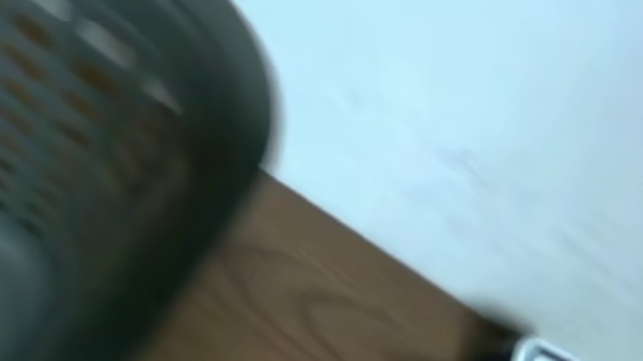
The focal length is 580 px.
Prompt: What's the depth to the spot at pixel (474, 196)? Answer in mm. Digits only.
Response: 509

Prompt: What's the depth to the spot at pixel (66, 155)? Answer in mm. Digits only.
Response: 301

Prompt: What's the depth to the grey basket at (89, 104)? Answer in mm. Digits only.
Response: 269

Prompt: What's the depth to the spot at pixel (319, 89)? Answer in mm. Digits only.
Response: 473

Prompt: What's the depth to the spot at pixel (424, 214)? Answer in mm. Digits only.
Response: 545

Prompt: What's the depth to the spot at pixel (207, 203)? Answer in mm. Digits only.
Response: 218

